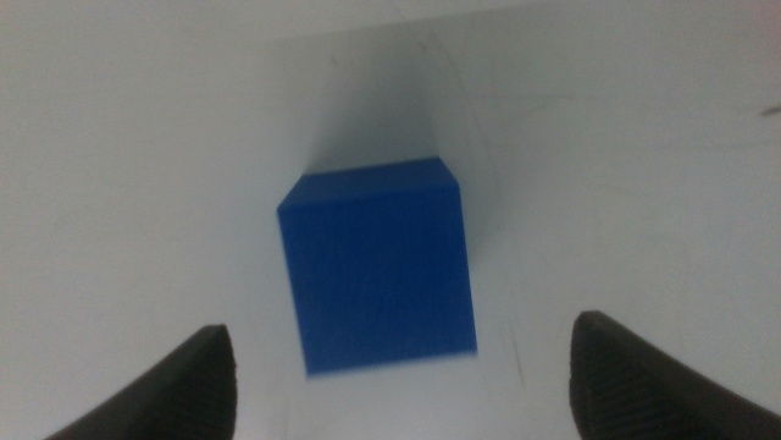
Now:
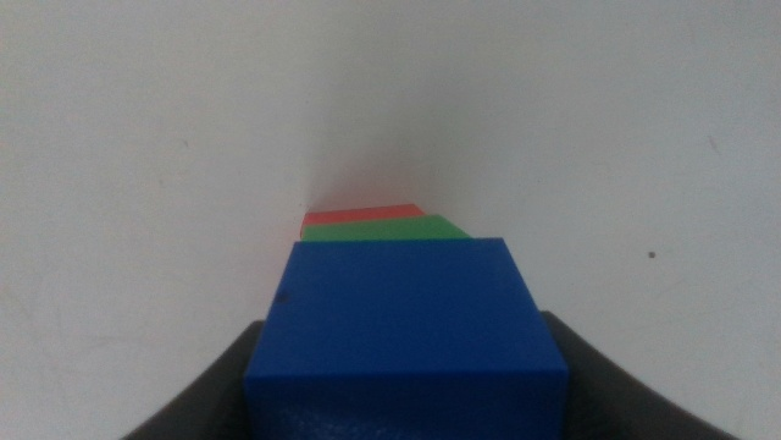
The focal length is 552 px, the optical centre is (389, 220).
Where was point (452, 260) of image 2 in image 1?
moved
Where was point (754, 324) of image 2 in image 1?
out of view
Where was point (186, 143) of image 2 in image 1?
out of view
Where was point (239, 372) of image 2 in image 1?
on the gripper
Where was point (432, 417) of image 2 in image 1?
moved
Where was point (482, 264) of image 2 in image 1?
moved
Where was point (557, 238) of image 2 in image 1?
out of view
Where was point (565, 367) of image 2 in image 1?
on the gripper
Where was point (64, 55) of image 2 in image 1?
out of view
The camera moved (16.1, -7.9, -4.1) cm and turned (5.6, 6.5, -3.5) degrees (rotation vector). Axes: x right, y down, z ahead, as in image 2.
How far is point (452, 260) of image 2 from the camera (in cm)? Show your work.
Same point in image 1: it moved, so can't triangulate
Estimated depth ≈ 14.0 cm
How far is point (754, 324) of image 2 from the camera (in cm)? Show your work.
Same point in image 1: out of view, so can't triangulate
Estimated depth ≈ 28.4 cm
